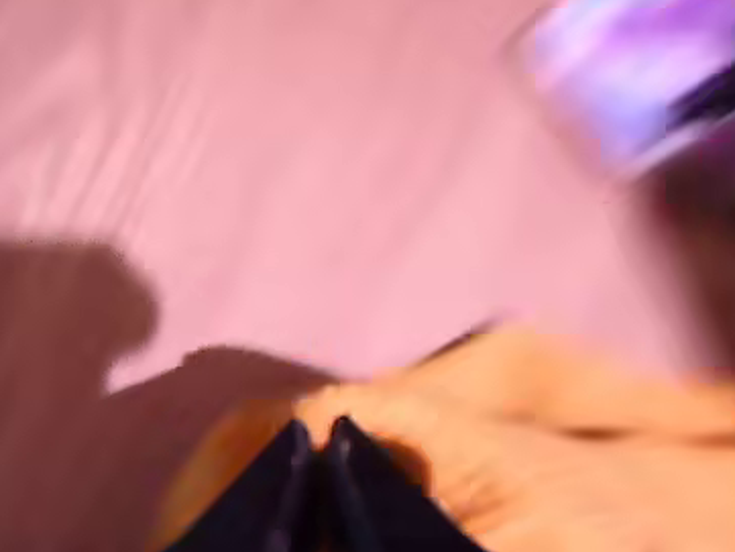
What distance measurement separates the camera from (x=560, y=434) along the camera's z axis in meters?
0.24

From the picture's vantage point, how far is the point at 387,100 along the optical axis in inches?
10.84

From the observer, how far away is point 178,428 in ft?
0.76

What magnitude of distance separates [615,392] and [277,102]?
12.4 centimetres

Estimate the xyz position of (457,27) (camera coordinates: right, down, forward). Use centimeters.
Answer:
(2.8, -7.7, 28.8)

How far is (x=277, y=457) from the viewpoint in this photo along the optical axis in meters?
0.12

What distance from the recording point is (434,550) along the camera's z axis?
9.4 cm

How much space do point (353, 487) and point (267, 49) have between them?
0.19 metres

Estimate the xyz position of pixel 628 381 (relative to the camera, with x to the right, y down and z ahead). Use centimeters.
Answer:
(7.0, 2.8, 25.7)

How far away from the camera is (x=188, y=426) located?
0.766 ft

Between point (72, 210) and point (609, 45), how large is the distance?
0.530 ft

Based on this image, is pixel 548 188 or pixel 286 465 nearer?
pixel 286 465

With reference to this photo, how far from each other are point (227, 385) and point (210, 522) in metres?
0.14

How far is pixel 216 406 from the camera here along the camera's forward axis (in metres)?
0.24

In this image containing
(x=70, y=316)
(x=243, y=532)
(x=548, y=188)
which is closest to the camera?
(x=243, y=532)

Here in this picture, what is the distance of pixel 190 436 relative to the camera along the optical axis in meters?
0.23

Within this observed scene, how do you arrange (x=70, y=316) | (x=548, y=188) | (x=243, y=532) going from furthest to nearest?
(x=548, y=188) > (x=70, y=316) > (x=243, y=532)

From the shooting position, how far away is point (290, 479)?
11.0 cm

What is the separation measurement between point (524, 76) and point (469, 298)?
75mm

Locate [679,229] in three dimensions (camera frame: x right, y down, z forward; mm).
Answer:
(90, -14, 277)

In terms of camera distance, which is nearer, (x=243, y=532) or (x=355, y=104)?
(x=243, y=532)

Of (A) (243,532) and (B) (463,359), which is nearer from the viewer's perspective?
(A) (243,532)

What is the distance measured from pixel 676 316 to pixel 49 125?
0.18 m
